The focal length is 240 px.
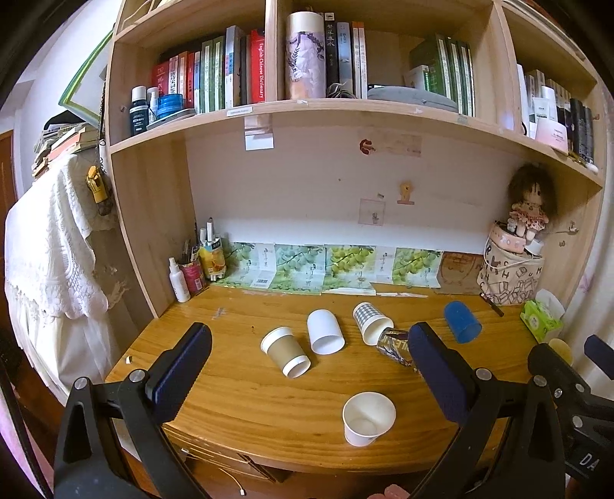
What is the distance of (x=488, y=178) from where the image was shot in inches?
20.09

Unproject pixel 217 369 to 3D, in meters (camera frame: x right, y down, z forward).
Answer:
(-0.181, 0.228, 0.414)

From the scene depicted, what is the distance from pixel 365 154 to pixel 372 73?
0.744 feet

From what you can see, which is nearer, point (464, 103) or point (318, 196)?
point (464, 103)

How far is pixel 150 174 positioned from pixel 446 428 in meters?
0.84

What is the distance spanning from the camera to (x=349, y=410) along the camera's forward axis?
0.27 metres

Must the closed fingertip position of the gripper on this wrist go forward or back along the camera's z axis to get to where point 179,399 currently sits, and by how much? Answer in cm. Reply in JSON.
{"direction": "back", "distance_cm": 5.9}

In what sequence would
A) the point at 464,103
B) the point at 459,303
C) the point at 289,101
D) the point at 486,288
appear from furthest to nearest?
the point at 486,288, the point at 459,303, the point at 464,103, the point at 289,101

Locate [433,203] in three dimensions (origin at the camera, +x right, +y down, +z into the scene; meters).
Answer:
(0.354, -0.150, 0.583)

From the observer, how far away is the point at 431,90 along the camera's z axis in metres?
0.36

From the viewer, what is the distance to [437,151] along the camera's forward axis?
0.52 m

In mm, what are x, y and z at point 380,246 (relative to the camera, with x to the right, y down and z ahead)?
(211, -32, 666)

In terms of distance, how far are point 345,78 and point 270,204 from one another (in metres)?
0.40

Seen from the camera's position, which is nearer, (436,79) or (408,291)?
(436,79)

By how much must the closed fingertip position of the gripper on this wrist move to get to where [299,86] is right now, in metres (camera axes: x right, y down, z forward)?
(-0.011, -0.283, 0.148)

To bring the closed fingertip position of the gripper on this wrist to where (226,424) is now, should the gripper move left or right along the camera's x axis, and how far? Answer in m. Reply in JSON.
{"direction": "left", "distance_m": 0.136}

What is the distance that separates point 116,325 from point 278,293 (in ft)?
1.59

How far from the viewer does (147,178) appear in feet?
1.55

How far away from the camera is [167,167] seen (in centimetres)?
54.1

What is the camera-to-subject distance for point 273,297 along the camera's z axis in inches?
25.07

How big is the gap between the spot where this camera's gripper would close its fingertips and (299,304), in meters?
0.48

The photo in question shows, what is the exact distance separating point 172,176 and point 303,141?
38.4cm

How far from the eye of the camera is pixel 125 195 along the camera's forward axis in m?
0.41

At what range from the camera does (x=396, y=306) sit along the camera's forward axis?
1.909ft

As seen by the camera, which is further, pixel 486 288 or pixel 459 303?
pixel 486 288

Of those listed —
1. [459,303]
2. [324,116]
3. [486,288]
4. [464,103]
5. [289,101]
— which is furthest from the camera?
[486,288]

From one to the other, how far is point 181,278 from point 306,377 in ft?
1.42
